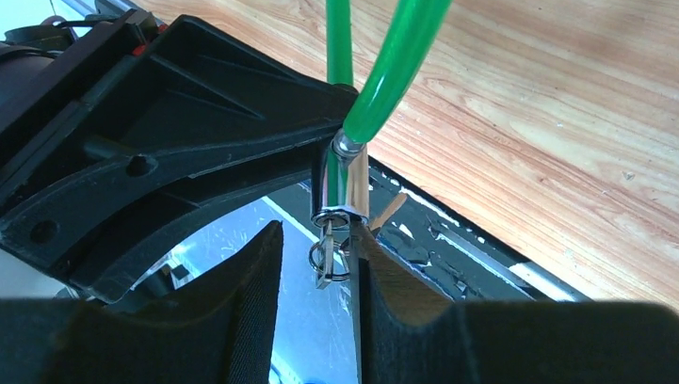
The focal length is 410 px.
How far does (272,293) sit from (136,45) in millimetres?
110

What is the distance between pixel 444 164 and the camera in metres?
0.256

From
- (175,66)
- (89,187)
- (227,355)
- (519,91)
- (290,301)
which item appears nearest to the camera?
(227,355)

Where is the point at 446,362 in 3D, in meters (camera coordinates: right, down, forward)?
(0.010, 0.016, 0.039)

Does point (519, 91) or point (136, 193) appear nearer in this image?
point (136, 193)

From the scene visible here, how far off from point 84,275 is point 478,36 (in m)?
0.206

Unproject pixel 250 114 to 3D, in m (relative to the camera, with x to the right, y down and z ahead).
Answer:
(-0.033, -0.028, 0.146)

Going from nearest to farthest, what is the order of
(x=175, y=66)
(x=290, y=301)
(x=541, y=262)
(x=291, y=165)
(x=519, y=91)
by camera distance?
(x=175, y=66) < (x=291, y=165) < (x=519, y=91) < (x=541, y=262) < (x=290, y=301)

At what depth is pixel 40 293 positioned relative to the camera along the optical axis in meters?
0.158

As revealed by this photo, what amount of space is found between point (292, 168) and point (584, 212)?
154 mm

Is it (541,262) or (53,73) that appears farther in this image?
(541,262)

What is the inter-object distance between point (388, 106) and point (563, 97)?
0.122m

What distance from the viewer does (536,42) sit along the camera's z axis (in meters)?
0.187

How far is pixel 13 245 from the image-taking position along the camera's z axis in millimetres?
112

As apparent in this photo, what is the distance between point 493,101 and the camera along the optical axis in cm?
21.5

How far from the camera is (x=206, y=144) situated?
133 millimetres

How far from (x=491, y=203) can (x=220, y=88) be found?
173 millimetres

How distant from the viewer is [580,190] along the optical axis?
0.677ft

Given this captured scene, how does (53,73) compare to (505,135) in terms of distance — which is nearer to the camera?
(53,73)

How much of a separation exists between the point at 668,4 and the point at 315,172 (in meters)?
0.147

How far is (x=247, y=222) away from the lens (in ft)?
1.638

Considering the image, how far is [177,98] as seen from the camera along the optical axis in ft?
0.494

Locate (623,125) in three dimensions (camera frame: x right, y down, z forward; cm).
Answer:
(12.6, -3.0, 17.9)
